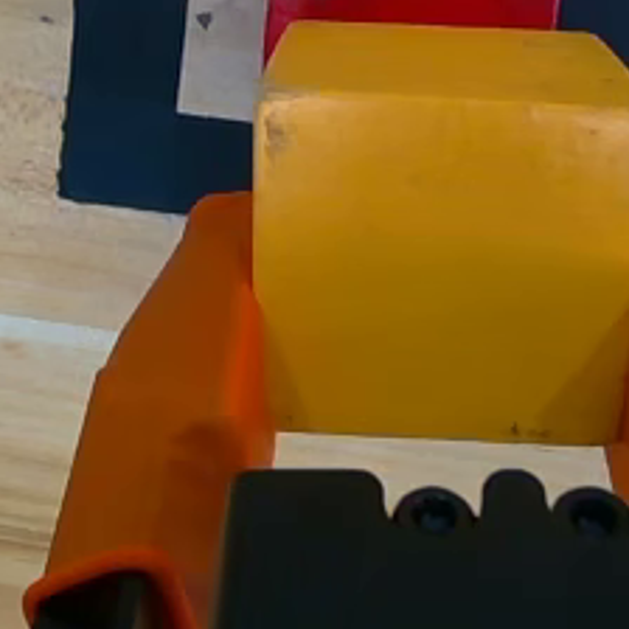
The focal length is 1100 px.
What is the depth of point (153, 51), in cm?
19.7
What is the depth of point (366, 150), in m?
0.116
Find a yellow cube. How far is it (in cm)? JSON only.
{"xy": [453, 175], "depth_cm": 11.7}
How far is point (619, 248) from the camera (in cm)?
12.0
